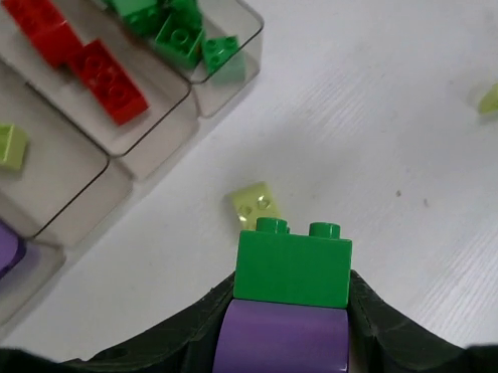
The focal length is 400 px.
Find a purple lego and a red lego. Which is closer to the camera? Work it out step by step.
Purple lego: pixel (277, 347), depth ≈ 9.3 cm
Red lego: pixel (37, 17), depth ≈ 30.1 cm
Comparison: 9.3 < 30.1
Closer: purple lego
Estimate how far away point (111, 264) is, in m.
0.319
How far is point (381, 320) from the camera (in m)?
0.094
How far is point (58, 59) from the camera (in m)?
0.314
